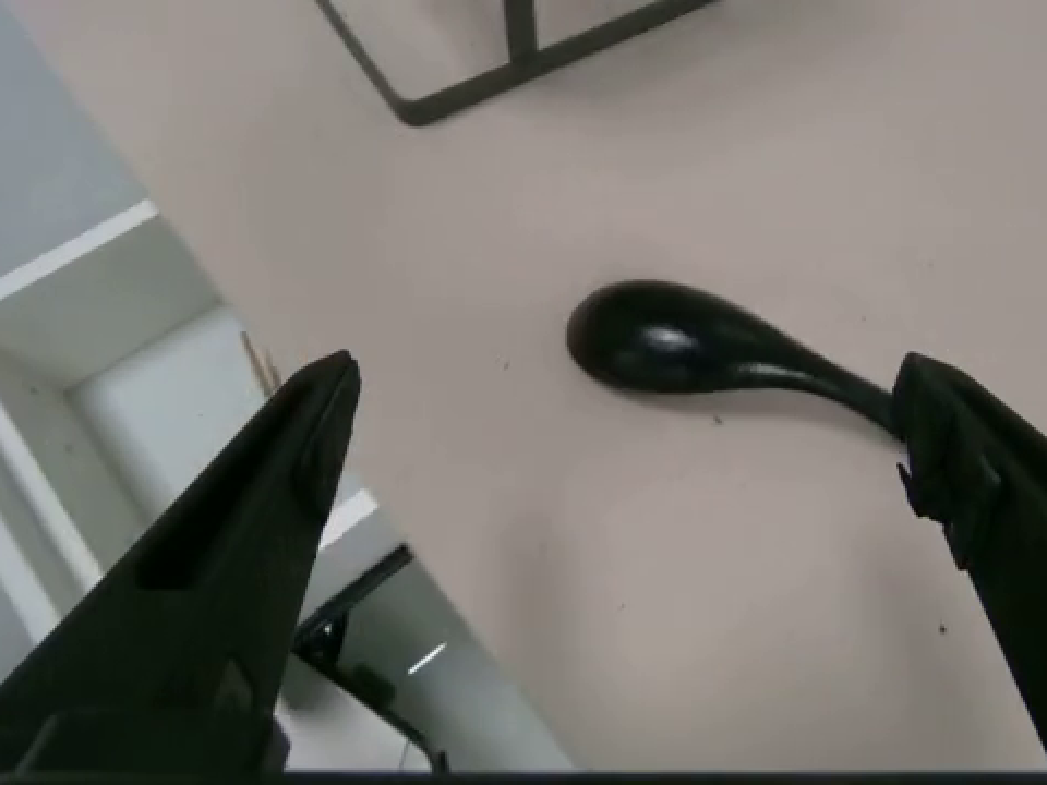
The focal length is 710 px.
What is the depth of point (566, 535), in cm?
21.9
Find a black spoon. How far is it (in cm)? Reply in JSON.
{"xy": [729, 360], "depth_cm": 22.0}
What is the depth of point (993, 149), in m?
0.295
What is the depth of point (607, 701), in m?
0.203
